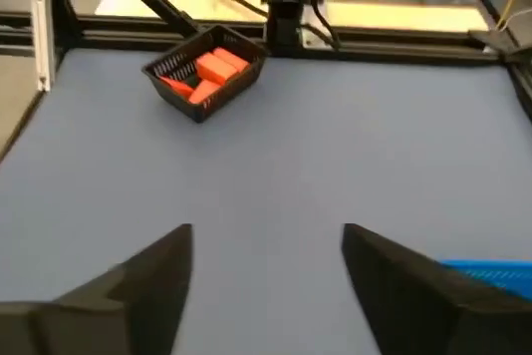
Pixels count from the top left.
Gripper-to-blue tray at (524, 277) alignment offset, please. Round it.
right 26 centimeters, down 13 centimeters
how much to nudge the hand left or right for the orange-red block at (231, 59)
Round it.
left 2 centimeters
The orange-red block at (231, 59) relative to the end effector axis, up/down, as seen from the wrist camera? Round it.
up 6 centimeters
